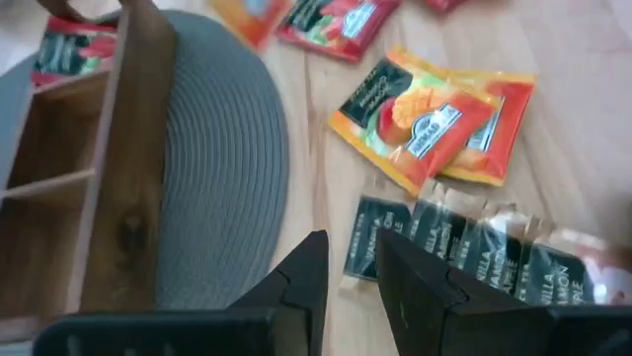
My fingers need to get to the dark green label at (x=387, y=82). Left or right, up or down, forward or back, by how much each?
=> Right 31 millimeters, up 46 millimeters, forward 105 millimeters
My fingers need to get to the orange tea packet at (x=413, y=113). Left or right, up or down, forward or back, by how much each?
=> Right 42 millimeters, up 31 millimeters, forward 83 millimeters
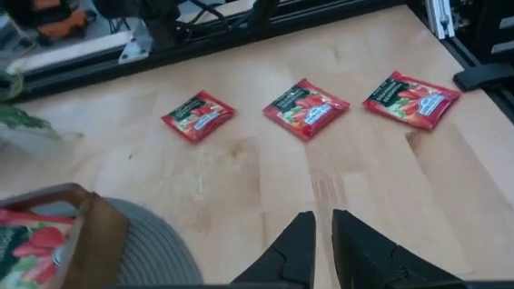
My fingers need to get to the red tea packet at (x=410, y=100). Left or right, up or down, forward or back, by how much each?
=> Right 106 millimeters, up 18 millimeters, forward 200 millimeters
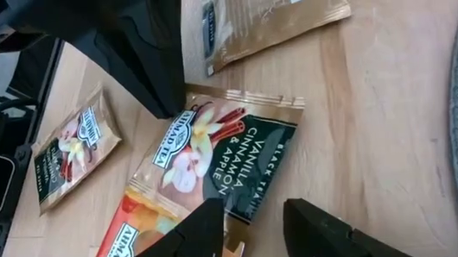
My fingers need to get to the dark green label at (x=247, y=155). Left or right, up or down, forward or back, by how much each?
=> Left 1 millimeter, up 13 millimeters, forward 20 millimeters
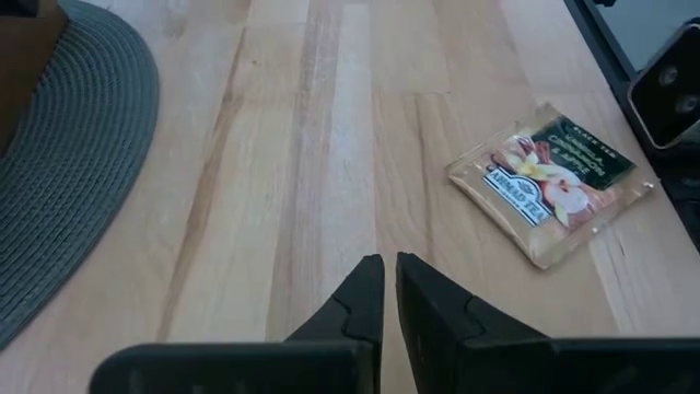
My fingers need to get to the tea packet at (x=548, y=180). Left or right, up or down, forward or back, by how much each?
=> Right 81 millimeters, up 8 millimeters, forward 62 millimeters
